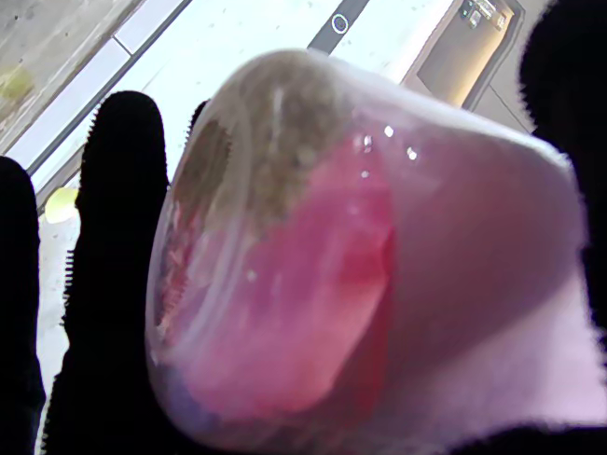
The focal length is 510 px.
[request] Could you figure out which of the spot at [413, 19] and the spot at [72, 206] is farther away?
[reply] The spot at [413, 19]
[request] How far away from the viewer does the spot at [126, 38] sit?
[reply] Approximately 558 millimeters
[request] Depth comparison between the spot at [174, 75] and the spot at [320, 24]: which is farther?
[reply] The spot at [320, 24]
